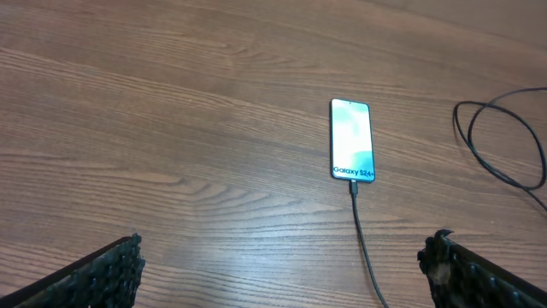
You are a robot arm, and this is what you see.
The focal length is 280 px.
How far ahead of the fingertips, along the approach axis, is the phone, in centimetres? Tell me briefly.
Approx. 35.8 centimetres.

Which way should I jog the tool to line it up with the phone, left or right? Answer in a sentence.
The answer is right.

